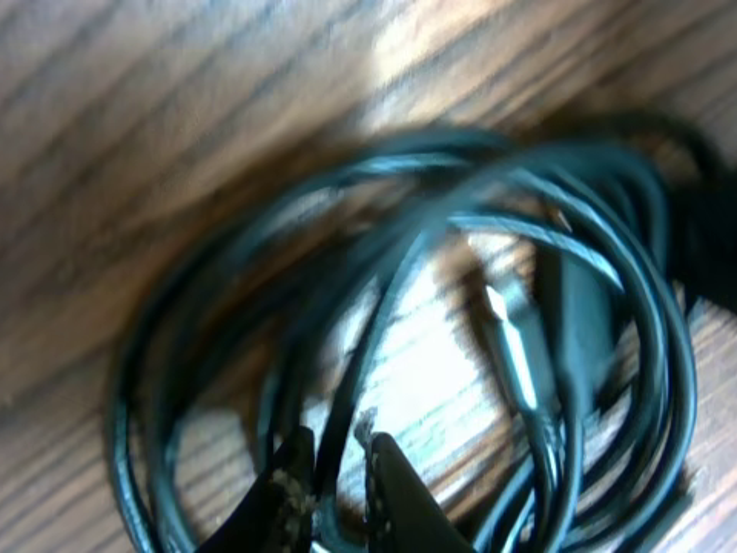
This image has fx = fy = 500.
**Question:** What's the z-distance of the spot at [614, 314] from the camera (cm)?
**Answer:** 11.4 centimetres

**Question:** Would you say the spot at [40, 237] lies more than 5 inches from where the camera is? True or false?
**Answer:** false

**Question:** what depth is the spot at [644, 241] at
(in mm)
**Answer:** 106 millimetres

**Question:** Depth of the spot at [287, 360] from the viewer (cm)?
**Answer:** 9.8 centimetres

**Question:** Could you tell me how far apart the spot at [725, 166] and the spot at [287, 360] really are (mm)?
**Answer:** 106 millimetres

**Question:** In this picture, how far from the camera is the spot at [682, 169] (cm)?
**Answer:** 11.1 centimetres

